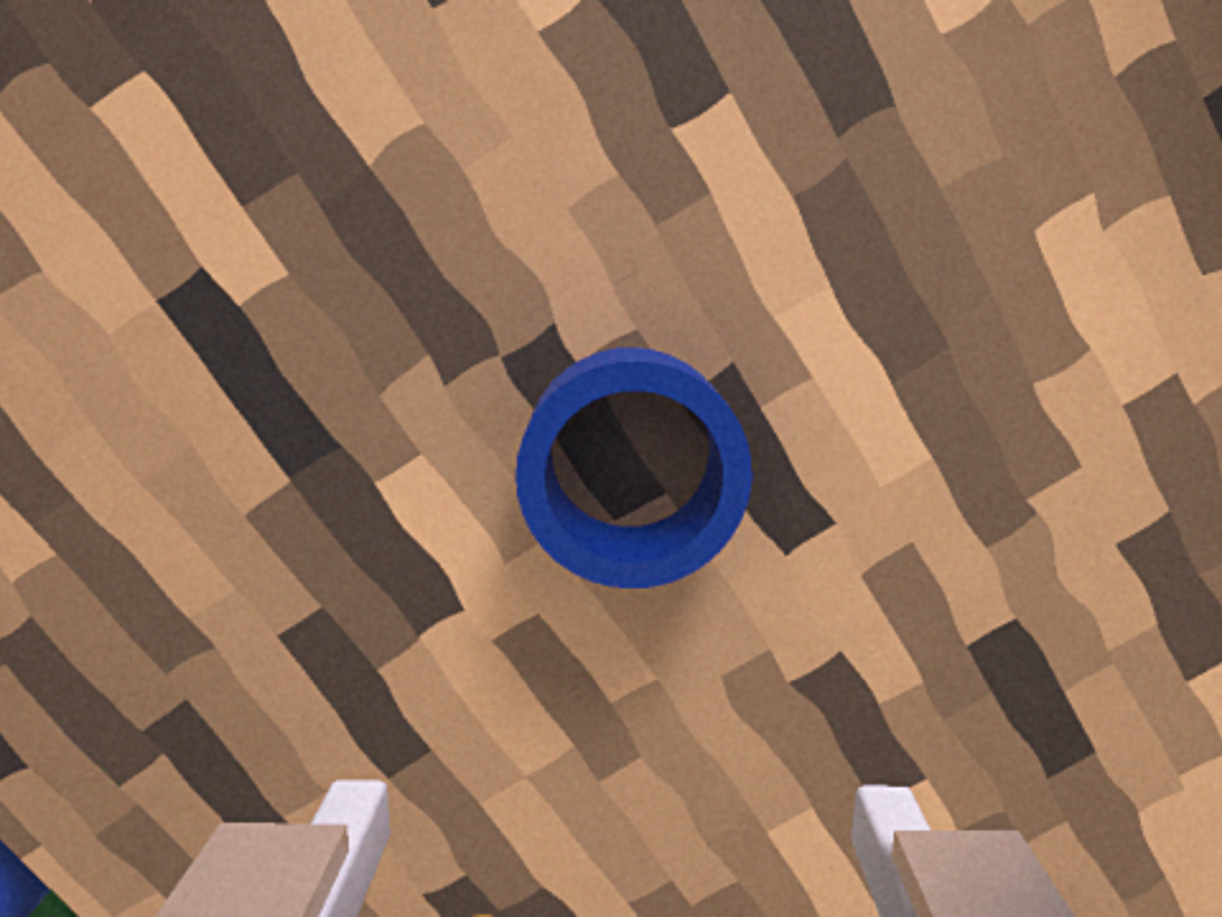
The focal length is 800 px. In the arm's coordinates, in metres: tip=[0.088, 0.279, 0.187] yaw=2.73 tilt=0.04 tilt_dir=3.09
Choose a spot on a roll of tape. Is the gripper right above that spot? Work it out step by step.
Roll of tape: at (637, 543)
Going straight down, the gripper lands at: (609, 466)
Error right in the picture: about 0.013 m
Error up in the picture: about -0.030 m
Picture right, in the arm's axes = (cos(yaw), sin(yaw)) = (cos(2.73), sin(2.73)) = (-0.916, 0.400)
Picture up, in the arm's axes = (-sin(yaw), cos(yaw)) = (-0.400, -0.916)
Move = error right * picture right + error up * picture up = 0.013 * (-0.916, 0.400) + (-0.030) * (-0.400, -0.916) = (0.000, 0.033) m
New position = tip + move = (0.088, 0.279) + (0.000, 0.033) = (0.088, 0.312) m
Length of the move = sqrt(0.000^2 + 0.033^2) = 0.033 m
Lined up (within 0.02 m)? 0.033 >= 0.02, so no
